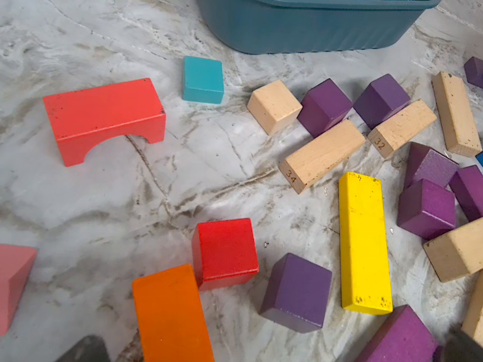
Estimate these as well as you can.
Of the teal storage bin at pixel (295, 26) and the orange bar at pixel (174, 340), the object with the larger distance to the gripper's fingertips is the teal storage bin.
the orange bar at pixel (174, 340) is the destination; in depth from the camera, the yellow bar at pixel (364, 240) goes closer
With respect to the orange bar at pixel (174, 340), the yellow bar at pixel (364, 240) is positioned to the right in the frame.
